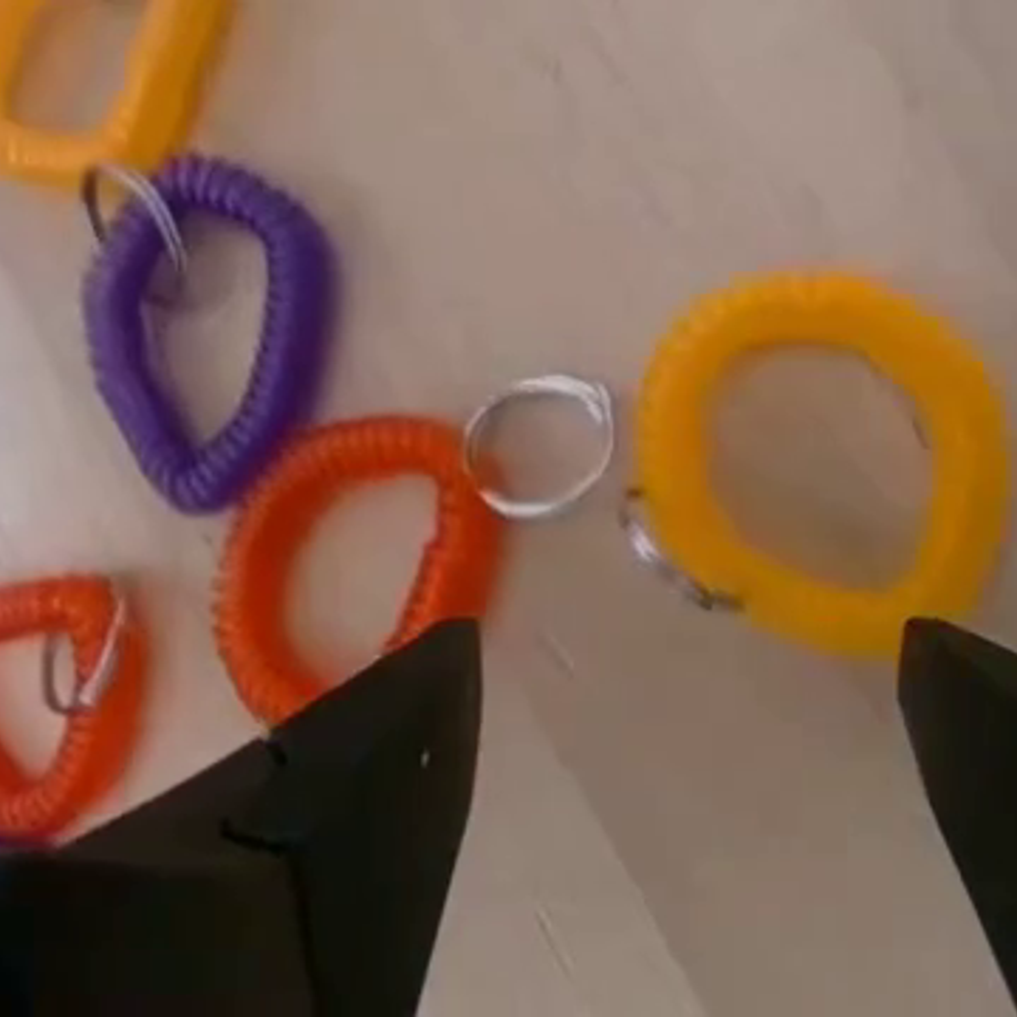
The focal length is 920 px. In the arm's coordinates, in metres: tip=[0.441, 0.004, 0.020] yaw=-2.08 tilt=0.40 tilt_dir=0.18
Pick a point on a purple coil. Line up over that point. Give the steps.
Purple coil: pixel (204, 476)
Spot straight below the gripper: (736, 620)
Error right in the picture ≈ -0.087 m
Error up in the picture ≈ 0.021 m
Picture right, in the arm's axes = (cos(yaw), sin(yaw)) = (cos(-2.08), sin(-2.08)) = (-0.487, -0.873)
Picture up, in the arm's axes = (-sin(yaw), cos(yaw)) = (0.873, -0.487)
Move = error right · picture right + error up · picture up = -0.087 · (-0.487, -0.873) + 0.021 · (0.873, -0.487) = (0.061, 0.066) m
New position = tip + move = (0.441, 0.004) + (0.061, 0.066) = (0.502, 0.070) m
Length of the move = √(0.061² + 0.066²) = 0.090 m
Lined up to begin with (within 0.02 m)? 0.090 ≥ 0.02, so no
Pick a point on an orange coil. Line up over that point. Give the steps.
Orange coil: pixel (21, 806)
Spot straight below the gripper: (736, 620)
Error right in the picture ≈ -0.128 m
Error up in the picture ≈ -0.039 m
Picture right, in the arm's axes = (cos(yaw), sin(yaw)) = (cos(-2.08), sin(-2.08)) = (-0.487, -0.873)
Picture up, in the arm's axes = (-sin(yaw), cos(yaw)) = (0.873, -0.487)
Move = error right · picture right + error up · picture up = -0.128 · (-0.487, -0.873) + (-0.039) · (0.873, -0.487) = (0.028, 0.131) m
New position = tip + move = (0.441, 0.004) + (0.028, 0.131) = (0.469, 0.135) m
Length of the move = √(0.028² + 0.131²) = 0.134 m
Lined up to begin with (within 0.02 m)? 0.134 ≥ 0.02, so no
